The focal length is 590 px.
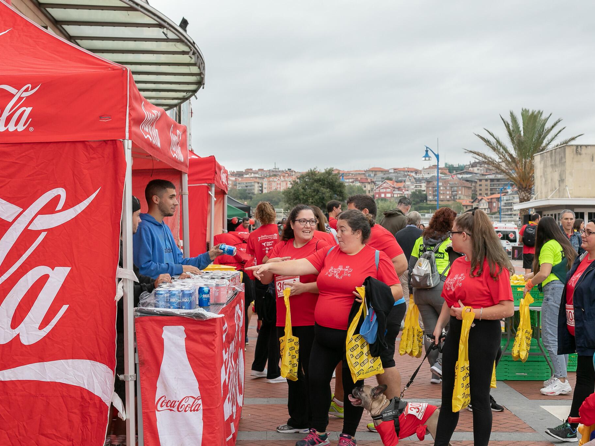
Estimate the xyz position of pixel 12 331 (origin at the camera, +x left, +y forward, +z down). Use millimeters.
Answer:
(1823, 3757, 691)

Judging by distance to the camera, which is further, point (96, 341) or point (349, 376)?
point (349, 376)

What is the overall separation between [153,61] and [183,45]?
1.01 m

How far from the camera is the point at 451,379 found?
4357mm

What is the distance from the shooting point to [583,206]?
30.7 meters

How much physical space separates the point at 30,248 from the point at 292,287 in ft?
6.83

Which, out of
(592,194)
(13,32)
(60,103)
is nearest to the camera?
(60,103)

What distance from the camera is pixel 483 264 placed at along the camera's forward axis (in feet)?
14.1

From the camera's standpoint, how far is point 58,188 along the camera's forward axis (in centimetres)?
380

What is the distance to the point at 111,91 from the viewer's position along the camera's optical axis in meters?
3.76

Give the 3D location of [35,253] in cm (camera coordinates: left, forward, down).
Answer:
(169, 378, 19)

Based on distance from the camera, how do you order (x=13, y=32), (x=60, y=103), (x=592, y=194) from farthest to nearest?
1. (x=592, y=194)
2. (x=13, y=32)
3. (x=60, y=103)

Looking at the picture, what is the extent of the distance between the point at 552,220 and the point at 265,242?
332 centimetres

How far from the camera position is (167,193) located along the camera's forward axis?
4.86m

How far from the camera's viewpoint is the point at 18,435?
3.76 metres

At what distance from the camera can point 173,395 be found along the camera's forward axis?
384 centimetres

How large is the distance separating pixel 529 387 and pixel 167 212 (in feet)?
16.2

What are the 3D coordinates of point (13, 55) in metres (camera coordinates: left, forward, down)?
(2.03, 4.21, -1.20)

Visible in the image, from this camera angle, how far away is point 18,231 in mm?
3779

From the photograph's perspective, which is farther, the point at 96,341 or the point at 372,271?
the point at 372,271

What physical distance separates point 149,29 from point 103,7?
0.75 m

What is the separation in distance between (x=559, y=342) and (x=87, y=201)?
4.07 m

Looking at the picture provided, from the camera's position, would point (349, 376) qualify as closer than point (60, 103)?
No
